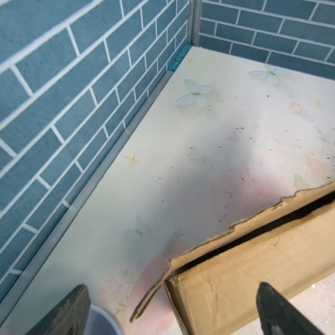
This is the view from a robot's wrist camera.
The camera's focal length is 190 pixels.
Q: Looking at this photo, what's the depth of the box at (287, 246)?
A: 15.7cm
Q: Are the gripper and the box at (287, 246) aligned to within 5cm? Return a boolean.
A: False
